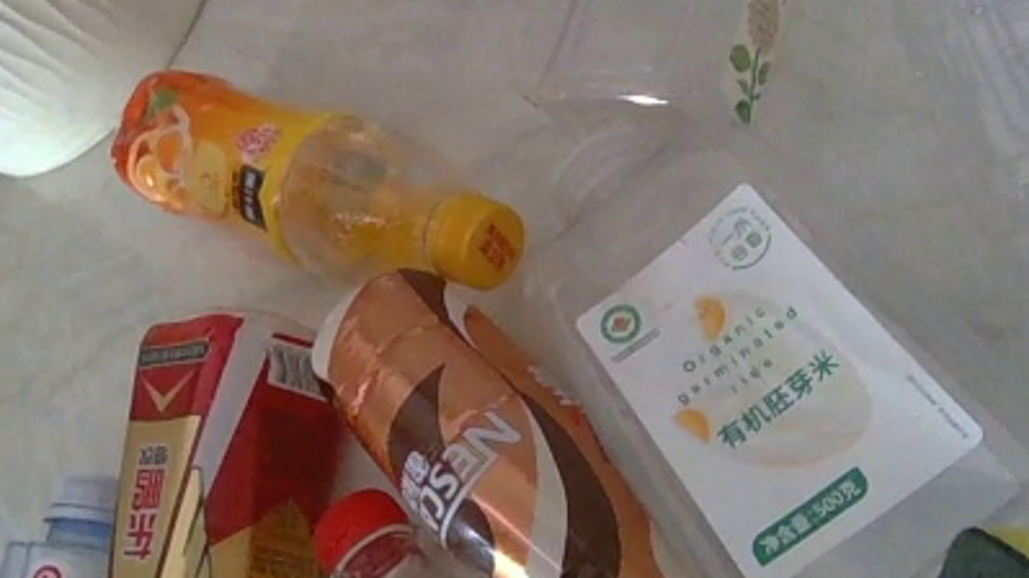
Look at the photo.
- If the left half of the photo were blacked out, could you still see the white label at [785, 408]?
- Yes
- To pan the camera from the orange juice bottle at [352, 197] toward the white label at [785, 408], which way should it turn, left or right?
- Right
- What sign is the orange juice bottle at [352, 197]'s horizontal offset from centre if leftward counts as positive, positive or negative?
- Positive
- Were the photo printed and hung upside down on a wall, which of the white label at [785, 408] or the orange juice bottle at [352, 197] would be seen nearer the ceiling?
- The white label
